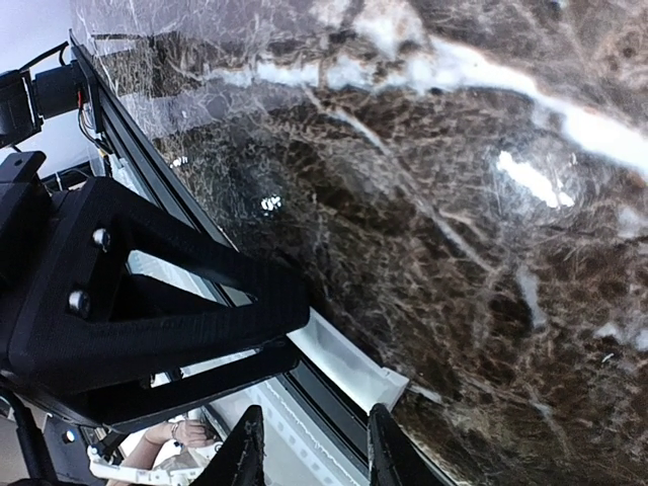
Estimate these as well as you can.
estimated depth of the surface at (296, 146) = 0.083 meters
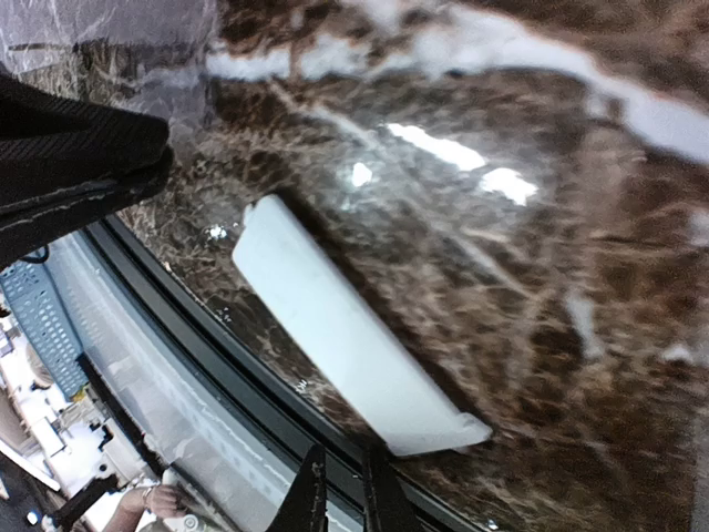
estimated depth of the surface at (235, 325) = 0.107 meters
